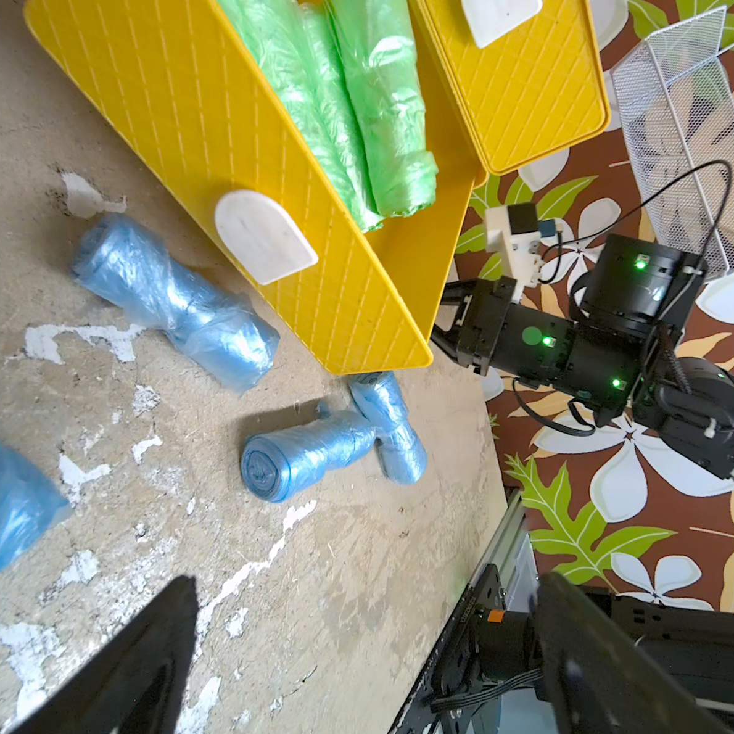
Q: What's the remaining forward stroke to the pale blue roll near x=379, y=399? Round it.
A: 23cm
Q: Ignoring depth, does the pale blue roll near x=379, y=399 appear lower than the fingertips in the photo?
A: no
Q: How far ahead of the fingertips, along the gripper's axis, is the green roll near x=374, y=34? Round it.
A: 18cm
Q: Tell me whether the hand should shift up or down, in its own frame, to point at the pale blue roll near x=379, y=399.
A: down
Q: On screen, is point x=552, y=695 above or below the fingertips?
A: below
